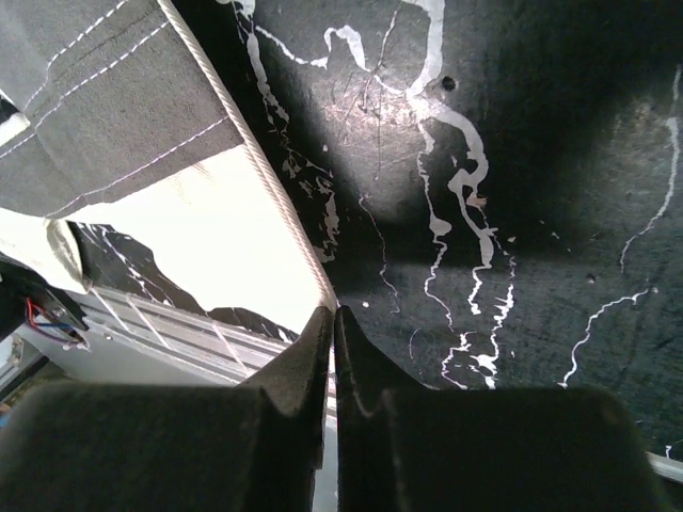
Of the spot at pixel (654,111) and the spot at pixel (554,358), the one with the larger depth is the spot at pixel (554,358).
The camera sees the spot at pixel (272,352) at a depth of 26 cm.
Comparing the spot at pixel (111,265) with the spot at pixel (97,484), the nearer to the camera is the spot at pixel (97,484).
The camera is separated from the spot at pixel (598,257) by 11 cm.
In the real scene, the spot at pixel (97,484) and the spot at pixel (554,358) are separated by 15 cm, point to point.
